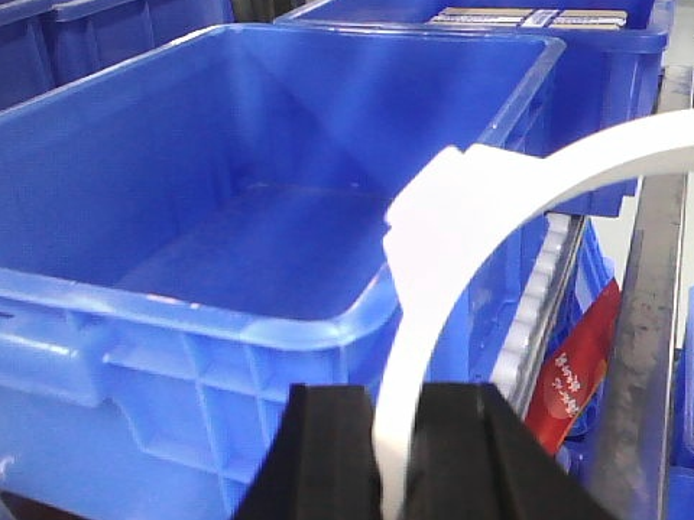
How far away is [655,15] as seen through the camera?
615 millimetres

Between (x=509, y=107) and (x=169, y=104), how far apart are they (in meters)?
0.313

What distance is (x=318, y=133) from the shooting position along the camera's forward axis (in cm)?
69.1

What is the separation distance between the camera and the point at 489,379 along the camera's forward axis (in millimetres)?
477

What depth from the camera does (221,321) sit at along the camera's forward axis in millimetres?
264

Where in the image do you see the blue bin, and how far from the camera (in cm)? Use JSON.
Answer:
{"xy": [103, 397], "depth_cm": 30.0}

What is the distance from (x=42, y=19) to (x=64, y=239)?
359mm

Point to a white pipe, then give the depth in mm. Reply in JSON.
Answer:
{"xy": [435, 231], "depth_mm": 119}

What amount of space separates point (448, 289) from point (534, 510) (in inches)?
1.60

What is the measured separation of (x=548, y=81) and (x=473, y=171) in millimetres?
435

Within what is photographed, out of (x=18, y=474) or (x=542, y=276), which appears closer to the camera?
(x=18, y=474)

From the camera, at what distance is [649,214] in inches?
23.87

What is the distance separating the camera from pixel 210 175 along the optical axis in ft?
2.256

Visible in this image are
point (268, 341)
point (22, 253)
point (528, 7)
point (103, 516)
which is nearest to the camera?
point (268, 341)

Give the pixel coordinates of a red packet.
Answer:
[580,361]

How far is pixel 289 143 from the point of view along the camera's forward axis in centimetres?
71.1

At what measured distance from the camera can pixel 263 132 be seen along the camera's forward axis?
71.4 centimetres

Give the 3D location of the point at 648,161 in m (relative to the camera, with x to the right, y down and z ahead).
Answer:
(0.047, -0.016, 0.110)

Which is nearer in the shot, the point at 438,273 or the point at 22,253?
the point at 438,273

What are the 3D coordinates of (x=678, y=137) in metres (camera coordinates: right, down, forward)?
(0.051, -0.019, 0.108)
